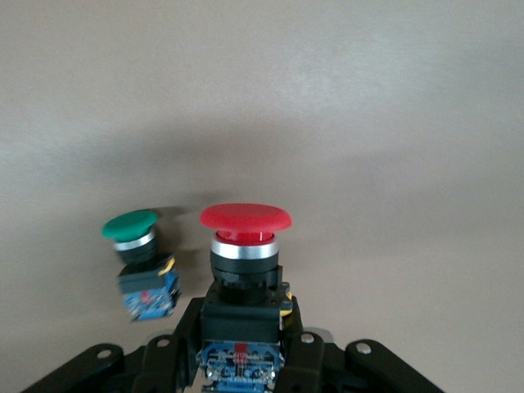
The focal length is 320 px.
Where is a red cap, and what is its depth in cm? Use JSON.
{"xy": [242, 224], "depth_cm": 12.7}
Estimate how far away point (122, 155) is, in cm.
23.4
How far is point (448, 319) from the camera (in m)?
0.268
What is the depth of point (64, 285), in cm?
26.4
